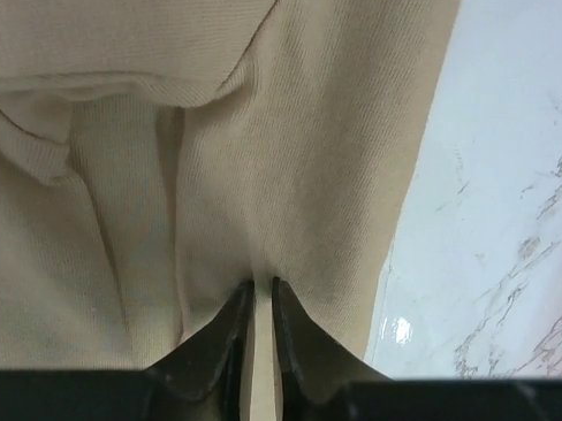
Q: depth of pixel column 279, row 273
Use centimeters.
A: 15.2cm
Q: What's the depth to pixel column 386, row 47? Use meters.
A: 0.124m
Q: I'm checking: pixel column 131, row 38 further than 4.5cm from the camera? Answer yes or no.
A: yes
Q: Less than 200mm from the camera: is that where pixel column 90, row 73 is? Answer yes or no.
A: yes
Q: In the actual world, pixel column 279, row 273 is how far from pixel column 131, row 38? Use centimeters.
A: 8.5cm
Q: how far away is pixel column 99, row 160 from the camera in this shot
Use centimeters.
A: 11.7cm
